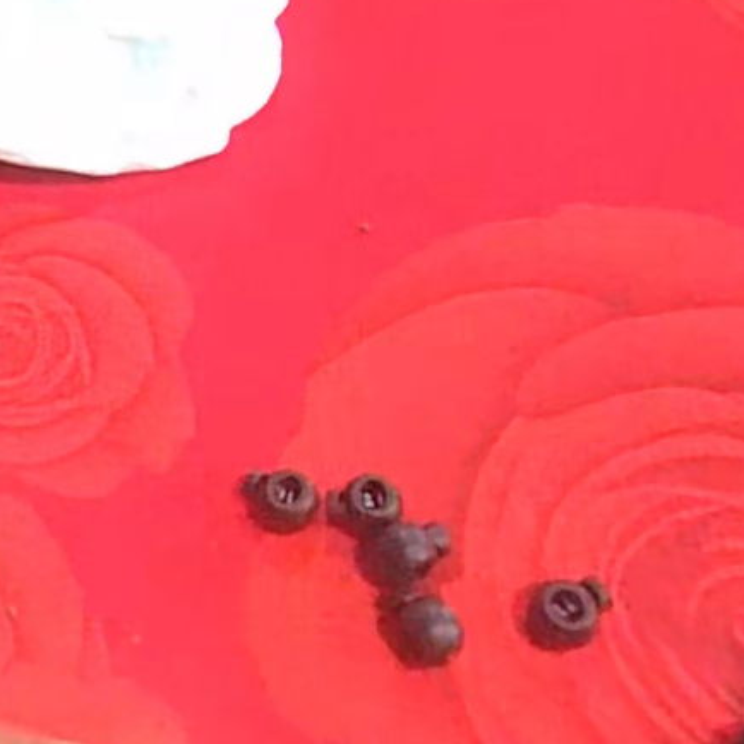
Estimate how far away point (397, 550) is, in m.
0.256
